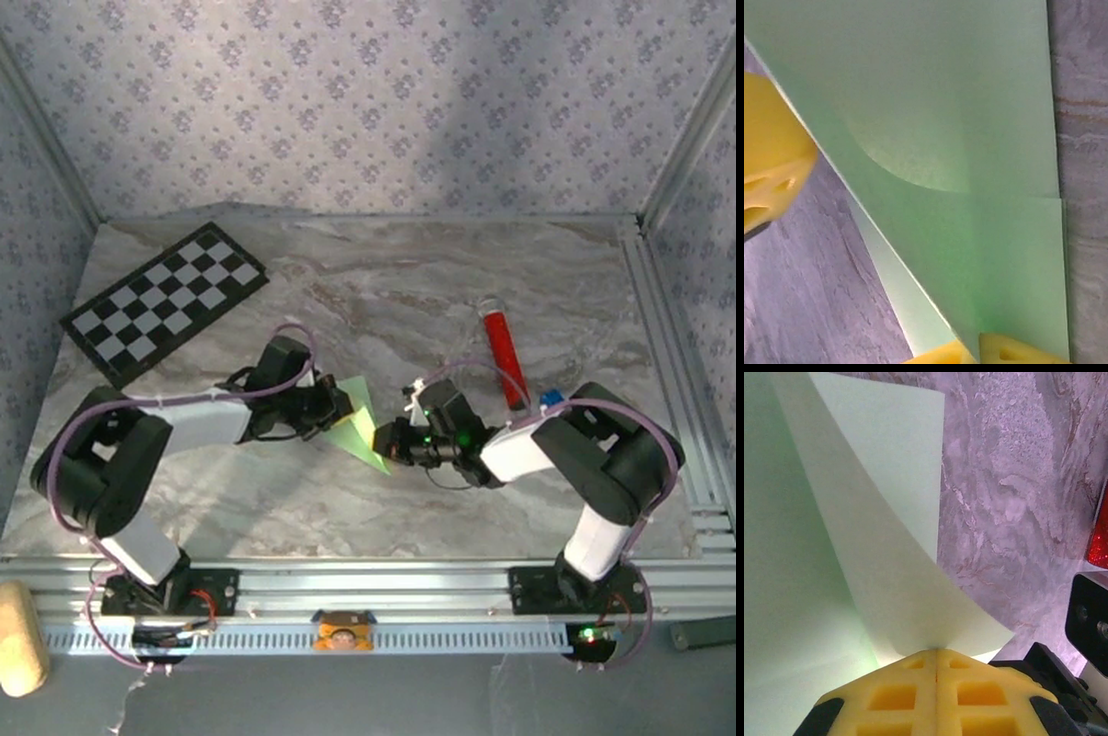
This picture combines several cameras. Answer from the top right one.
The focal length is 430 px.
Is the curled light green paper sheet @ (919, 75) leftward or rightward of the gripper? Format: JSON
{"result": "left"}
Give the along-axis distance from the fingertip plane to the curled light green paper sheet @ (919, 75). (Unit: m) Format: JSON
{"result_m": 0.032}
